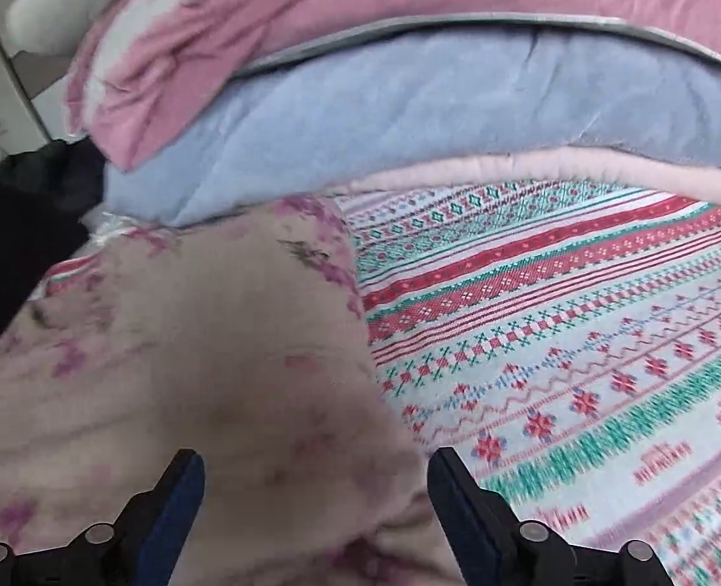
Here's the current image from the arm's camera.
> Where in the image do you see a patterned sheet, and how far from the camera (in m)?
(604, 362), 0.190 meters
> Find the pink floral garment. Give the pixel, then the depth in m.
(188, 362), 0.220 meters
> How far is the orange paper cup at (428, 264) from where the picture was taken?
Not in this picture.
